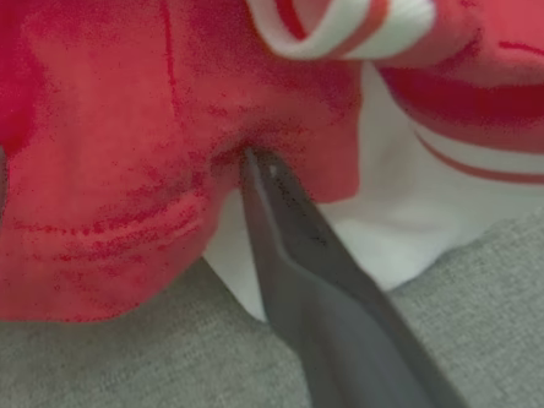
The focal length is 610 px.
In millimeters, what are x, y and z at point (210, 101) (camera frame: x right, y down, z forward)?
(-10, -18, 107)

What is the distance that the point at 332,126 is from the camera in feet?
0.385

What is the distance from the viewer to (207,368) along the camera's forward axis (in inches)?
5.77

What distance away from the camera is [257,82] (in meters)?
0.106

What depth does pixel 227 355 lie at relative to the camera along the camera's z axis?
149mm

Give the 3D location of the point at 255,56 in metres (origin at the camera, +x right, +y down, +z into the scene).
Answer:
(-0.002, -0.025, 0.105)

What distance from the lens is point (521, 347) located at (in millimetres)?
172

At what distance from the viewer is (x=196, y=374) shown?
5.74 inches

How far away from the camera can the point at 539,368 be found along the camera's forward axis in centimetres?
17.1

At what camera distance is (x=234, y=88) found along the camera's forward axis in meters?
0.106

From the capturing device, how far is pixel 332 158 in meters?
0.123

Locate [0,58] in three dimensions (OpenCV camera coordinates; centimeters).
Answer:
(-5.4, -2.9, 11.2)
